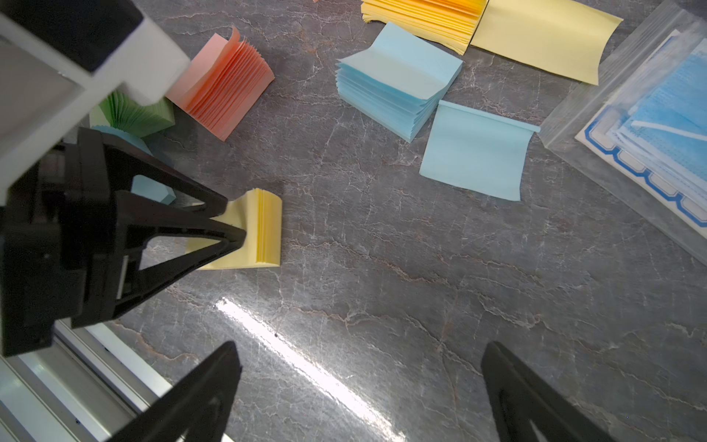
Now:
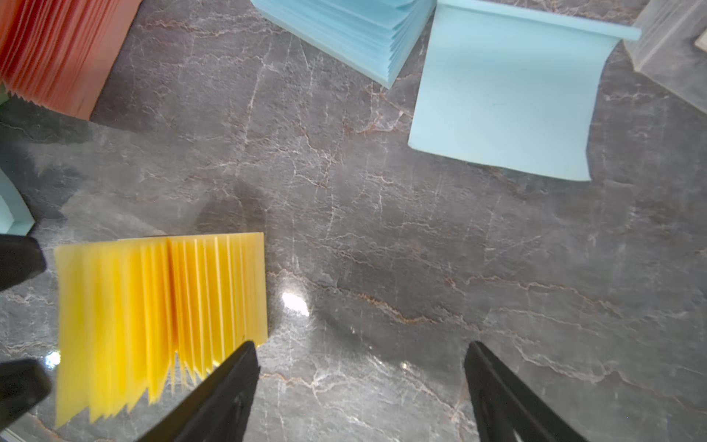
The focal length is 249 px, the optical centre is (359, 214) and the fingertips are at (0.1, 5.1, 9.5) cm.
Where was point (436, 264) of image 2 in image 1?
[432, 245]
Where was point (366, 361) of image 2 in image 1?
[383, 305]
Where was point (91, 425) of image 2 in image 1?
[180, 342]
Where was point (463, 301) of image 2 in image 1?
[447, 269]
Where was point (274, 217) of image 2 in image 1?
[333, 208]
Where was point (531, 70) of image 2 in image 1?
[489, 142]
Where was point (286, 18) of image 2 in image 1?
[354, 99]
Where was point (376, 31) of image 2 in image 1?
[407, 114]
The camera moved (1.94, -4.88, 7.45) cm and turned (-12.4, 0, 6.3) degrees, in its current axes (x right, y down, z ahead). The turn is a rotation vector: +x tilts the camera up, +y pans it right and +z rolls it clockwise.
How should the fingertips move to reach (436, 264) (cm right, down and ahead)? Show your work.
In image 1: (432, 245)
Lens distortion: small
With the camera's turn undone = (432, 245) rotated by (12.4, 0, -6.3) degrees = (432, 183)
Parallax in y = 183 - 264 = -81 px
Pixels from centre = 183 - 214 = -31 px
Depth = (focal length * move down - pixels from centre * move ahead) / parallax = (249 * (-4.88) - (-31) * 7.45) / (-81) = (-1215.12 - (-230.95)) / (-81) = -984.17 / (-81) = 12.2 cm
Right of the camera: about 3.8 cm
Down from the camera: about 2.3 cm
From the fingertips = (right, down, depth) - fingertips = (3.8, 2.3, 12.2) - (0.1, 5.1, 9.5) = (3.7, -2.8, 2.7) cm
Between the fingers? no
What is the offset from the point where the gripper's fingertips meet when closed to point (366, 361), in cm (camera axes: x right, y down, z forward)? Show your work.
In image 1: (383, 305)
Lens distortion: small
With the camera's turn undone = (383, 305) rotated by (12.4, 0, -6.3) degrees = (388, 245)
Parallax in y = 245 - 361 = -116 px
Pixels from centre = 245 - 214 = 31 px
Depth = (focal length * move down - pixels from centre * move ahead) / parallax = (249 * (-4.88) - 31 * 7.45) / (-116) = (-1215.12 - 230.95) / (-116) = -1446.07 / (-116) = 12.5 cm
Right of the camera: about 0.3 cm
Down from the camera: about 6.9 cm
From the fingertips = (right, down, depth) - fingertips = (0.3, 6.9, 12.5) - (0.1, 5.1, 9.5) = (0.2, 1.8, 3.0) cm
Between the fingers? no
